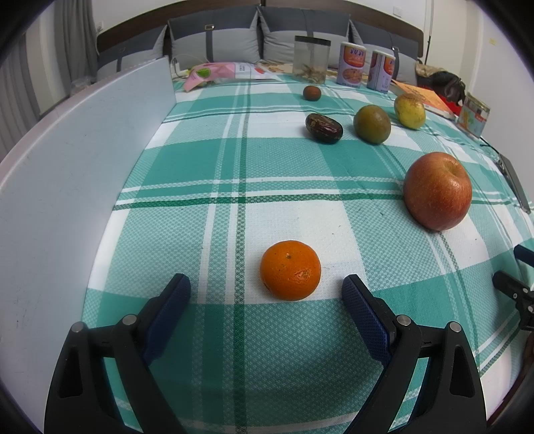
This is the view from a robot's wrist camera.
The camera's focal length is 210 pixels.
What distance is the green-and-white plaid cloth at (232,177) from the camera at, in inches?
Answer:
Close to 6.9 in.
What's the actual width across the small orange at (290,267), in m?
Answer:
Maybe 0.031 m.
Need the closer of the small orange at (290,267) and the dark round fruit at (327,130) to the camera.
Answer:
The small orange is closest.
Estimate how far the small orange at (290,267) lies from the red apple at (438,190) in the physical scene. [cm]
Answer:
12.5 cm
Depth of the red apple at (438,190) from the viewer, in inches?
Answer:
Somewhere near 4.4 in.
